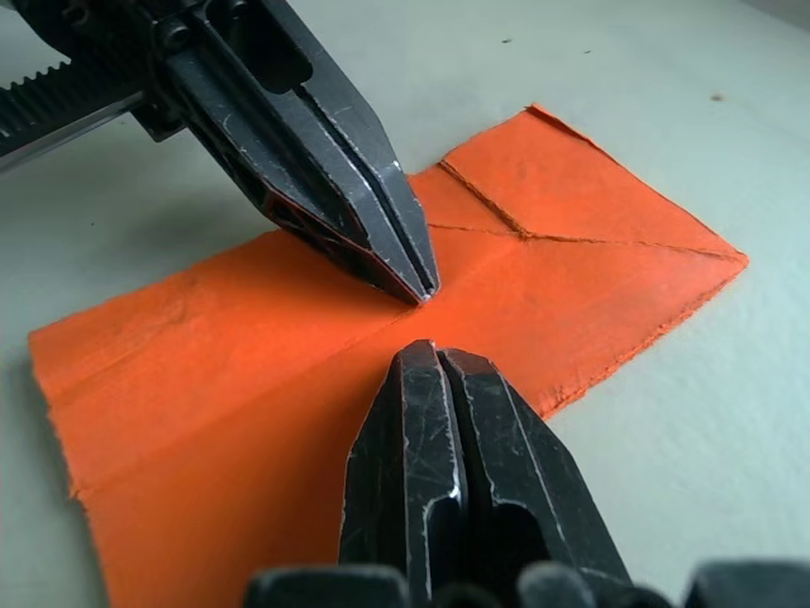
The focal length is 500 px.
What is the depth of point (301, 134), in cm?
10.0
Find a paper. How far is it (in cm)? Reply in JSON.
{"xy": [209, 395], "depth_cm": 10.2}
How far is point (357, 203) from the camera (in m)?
0.102
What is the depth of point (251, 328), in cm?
11.1
